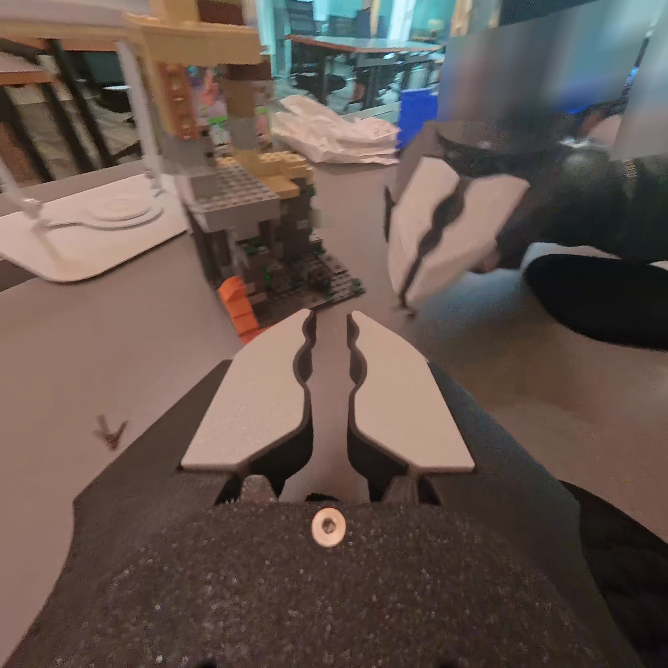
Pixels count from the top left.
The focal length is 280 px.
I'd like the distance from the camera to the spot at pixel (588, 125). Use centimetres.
It's 43.0 cm away.
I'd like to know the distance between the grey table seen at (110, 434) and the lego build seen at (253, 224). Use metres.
0.154 m or so.
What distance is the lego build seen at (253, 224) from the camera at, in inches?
7.2 in or so.
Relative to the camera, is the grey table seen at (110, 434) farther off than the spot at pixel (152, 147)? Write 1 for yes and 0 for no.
0
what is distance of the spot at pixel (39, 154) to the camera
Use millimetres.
Somewhere near 1310 mm.
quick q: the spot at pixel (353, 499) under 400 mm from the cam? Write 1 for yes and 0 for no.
1
